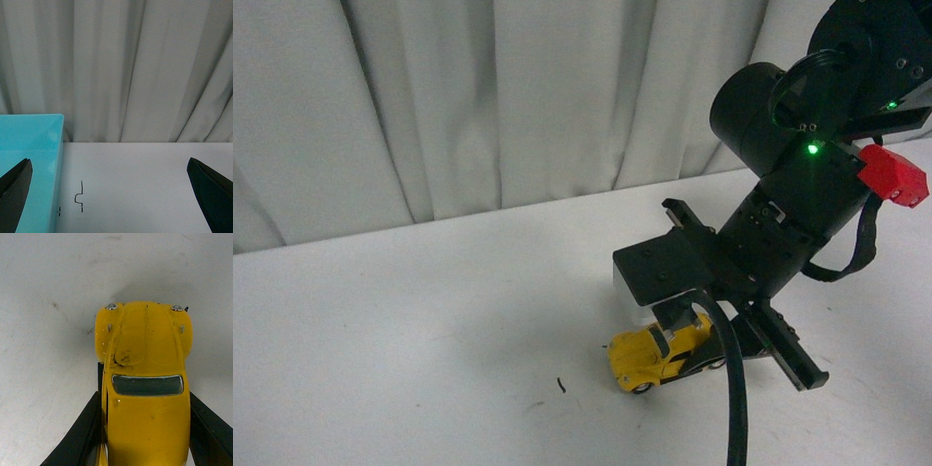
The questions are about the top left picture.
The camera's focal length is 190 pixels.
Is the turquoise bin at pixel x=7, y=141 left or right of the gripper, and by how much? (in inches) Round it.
From here, 8 inches left.

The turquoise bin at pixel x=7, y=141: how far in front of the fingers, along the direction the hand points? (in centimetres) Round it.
Estimated 30 centimetres.

